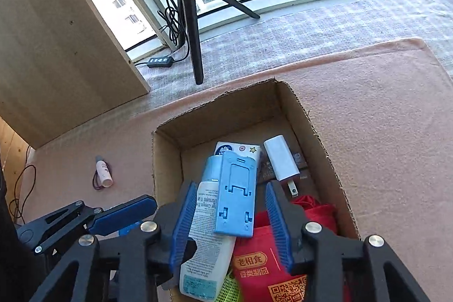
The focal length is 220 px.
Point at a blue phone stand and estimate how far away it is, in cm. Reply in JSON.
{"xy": [235, 196], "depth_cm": 18.2}
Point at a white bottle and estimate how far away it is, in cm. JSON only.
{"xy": [204, 242], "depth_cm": 16.6}
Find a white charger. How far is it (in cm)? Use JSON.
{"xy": [282, 163], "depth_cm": 20.2}
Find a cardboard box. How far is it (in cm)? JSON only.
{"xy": [222, 119], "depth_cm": 26.3}
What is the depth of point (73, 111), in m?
0.407
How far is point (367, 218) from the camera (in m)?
0.183
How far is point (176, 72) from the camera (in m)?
0.393
